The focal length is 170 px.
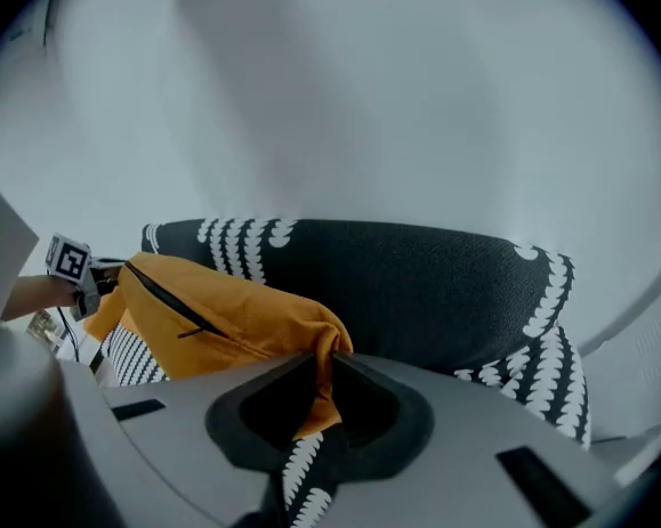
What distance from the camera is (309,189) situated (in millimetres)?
258

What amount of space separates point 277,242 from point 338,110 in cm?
21.9

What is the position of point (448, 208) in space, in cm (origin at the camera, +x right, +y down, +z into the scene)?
(15.8, -7.5, 20.1)

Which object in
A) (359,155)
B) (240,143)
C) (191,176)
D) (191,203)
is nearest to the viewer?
(359,155)

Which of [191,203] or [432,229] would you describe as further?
[191,203]

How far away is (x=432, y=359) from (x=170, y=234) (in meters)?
0.82

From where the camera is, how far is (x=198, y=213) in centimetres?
40.1

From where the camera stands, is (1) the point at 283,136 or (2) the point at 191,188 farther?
(2) the point at 191,188

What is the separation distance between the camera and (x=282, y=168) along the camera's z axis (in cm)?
24.5

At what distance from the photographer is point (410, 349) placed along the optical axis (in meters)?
0.28

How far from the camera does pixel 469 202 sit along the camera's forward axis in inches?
7.21

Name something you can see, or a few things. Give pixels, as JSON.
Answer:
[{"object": "long orange cushion", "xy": [216, 315]}]

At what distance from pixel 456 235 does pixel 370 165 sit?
0.485 ft

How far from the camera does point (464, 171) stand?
0.542 ft

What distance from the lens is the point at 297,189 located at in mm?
265

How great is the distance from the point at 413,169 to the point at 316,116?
141 millimetres

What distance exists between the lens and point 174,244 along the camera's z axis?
0.46 m

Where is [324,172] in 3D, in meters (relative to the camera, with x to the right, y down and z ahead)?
(-0.008, -0.131, 0.230)
